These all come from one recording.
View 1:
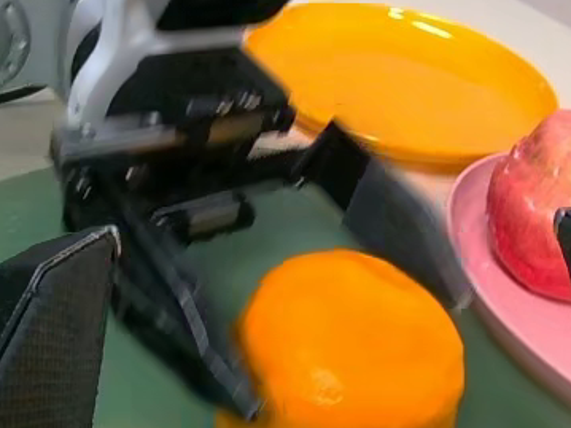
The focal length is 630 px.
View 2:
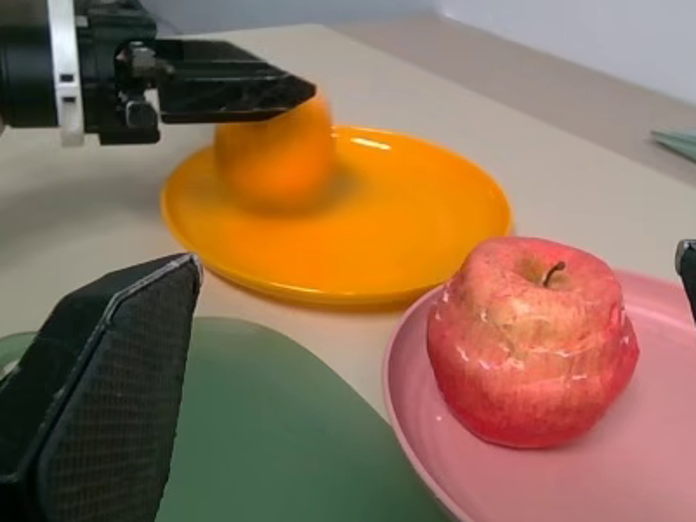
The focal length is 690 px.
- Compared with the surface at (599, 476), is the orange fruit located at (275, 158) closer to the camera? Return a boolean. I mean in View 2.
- False
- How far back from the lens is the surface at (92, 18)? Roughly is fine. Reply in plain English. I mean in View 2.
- From the lens, the surface at (92, 18) is about 313 mm away.
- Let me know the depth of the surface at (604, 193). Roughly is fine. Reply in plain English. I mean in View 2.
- Looking through the camera, the surface at (604, 193) is about 480 mm away.
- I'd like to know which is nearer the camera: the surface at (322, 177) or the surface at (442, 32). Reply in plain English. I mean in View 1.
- Between the surface at (322, 177) and the surface at (442, 32), the one that comes first in depth is the surface at (322, 177).
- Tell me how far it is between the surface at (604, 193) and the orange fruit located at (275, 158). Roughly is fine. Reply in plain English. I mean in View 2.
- In the real scene, the surface at (604, 193) and the orange fruit located at (275, 158) are separated by 245 mm, point to point.
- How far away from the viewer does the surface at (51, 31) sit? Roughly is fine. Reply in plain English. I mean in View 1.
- From the lens, the surface at (51, 31) is about 219 mm away.
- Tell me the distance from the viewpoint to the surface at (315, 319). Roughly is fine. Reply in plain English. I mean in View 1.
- The camera depth at the surface at (315, 319) is 161 mm.
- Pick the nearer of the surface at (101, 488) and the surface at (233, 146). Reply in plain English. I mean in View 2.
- Comparing the surface at (101, 488) and the surface at (233, 146), the smaller distance from the camera belongs to the surface at (101, 488).
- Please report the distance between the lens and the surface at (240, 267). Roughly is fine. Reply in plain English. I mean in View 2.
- The distance from the camera to the surface at (240, 267) is 357 mm.
